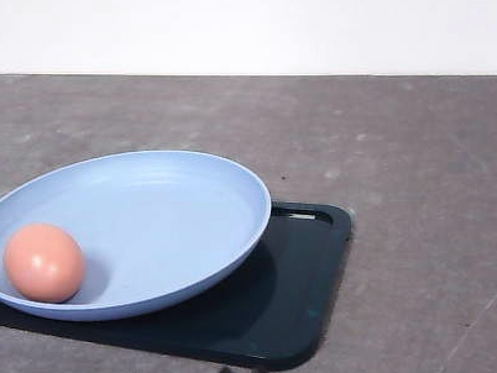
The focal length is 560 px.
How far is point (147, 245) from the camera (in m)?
0.38
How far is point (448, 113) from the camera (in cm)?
57.3
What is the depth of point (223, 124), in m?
0.59
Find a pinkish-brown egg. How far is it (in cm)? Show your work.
Location: (45, 259)
Edges: (4, 263), (83, 263)
Span in pixels = 83 - 4 = 79 px
Actual span ≈ 4.5 cm
Depth = focal length × actual span / span in pixels = 560 × 4.5 / 79 = 31.9 cm
